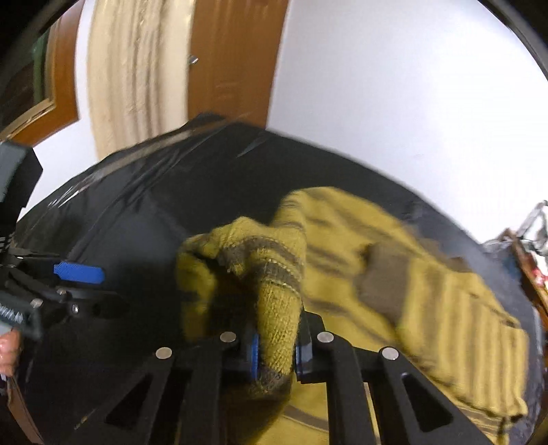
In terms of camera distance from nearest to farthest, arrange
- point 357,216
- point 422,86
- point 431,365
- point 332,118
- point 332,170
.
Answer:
point 431,365
point 357,216
point 332,170
point 422,86
point 332,118

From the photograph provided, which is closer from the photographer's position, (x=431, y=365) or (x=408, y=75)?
(x=431, y=365)

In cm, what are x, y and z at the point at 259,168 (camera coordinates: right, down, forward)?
(-2.3, -9.3, 29.2)

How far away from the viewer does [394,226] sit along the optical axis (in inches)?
9.34

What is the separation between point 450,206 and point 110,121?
6.908ft

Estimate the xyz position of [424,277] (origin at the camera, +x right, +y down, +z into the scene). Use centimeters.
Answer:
(15.9, 4.6, 18.3)

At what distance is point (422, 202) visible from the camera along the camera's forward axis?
32.4cm

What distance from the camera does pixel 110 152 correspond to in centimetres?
63.6

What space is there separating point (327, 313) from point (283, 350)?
0.303ft

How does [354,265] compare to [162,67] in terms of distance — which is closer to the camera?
[354,265]

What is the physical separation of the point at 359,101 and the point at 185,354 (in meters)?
1.680

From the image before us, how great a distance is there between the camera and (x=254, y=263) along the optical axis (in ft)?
0.299

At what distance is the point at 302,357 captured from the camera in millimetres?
65

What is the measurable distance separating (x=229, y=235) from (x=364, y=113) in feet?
5.324

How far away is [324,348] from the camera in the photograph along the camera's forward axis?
0.067 m

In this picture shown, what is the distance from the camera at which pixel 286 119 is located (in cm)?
164.5

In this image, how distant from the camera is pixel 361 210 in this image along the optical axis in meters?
0.238

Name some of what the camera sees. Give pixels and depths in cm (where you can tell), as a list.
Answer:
- wooden door [233, 61]
- cream curtain [136, 75]
- bench [136, 212]
- white wall [393, 85]: 103.4 cm
- mustard sweater [393, 274]: 18.1 cm
